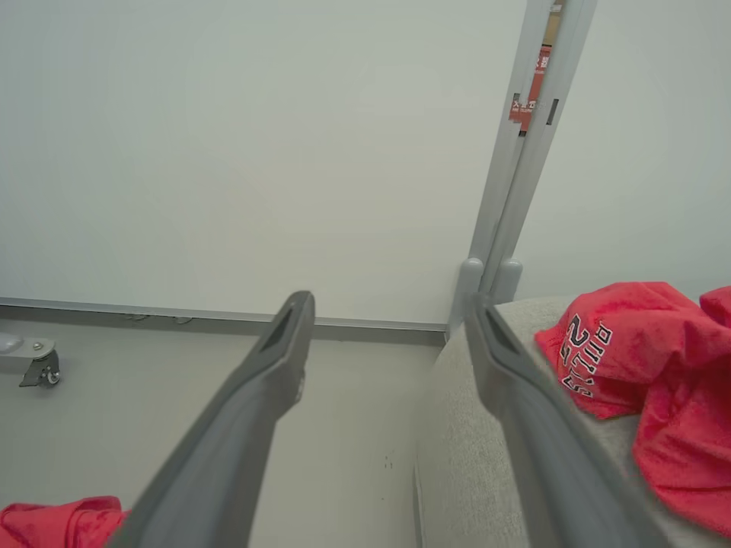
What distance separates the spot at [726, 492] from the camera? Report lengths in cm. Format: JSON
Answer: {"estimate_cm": 17.9}
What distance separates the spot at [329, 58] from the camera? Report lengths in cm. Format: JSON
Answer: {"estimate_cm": 53.0}
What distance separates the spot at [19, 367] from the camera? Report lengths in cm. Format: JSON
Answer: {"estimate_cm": 73.5}
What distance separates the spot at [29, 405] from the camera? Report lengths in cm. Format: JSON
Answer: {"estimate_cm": 66.6}
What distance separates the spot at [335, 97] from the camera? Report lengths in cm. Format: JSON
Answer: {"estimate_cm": 55.6}
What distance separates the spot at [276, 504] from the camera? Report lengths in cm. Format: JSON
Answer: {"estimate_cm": 53.9}
